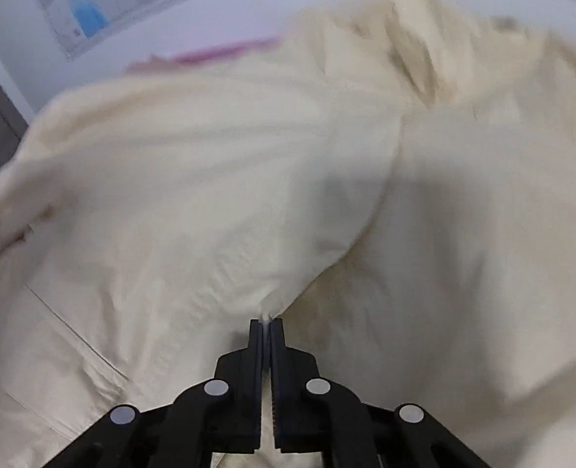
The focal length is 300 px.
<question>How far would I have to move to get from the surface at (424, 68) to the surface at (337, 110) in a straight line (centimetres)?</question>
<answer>8.3</answer>
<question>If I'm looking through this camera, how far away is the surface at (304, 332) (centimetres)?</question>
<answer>13.9</answer>
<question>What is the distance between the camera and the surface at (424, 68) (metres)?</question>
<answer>0.200</answer>
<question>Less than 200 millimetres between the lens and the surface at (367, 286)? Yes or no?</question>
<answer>yes</answer>
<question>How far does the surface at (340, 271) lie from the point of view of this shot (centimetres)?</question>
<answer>15.3</answer>
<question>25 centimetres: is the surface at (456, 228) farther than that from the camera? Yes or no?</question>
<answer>no</answer>
